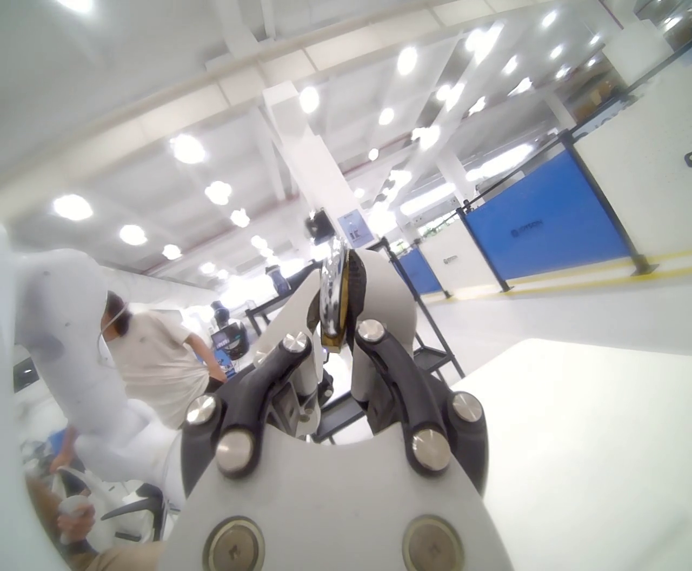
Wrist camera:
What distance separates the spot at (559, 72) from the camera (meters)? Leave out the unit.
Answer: 5.144
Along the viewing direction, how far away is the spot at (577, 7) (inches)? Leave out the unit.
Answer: 147.9
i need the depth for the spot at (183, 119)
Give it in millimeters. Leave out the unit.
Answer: 2935
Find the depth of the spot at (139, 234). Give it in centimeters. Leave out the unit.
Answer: 437.8
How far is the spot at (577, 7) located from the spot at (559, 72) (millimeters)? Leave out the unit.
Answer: 1568
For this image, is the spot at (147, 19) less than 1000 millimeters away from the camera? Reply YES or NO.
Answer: NO.
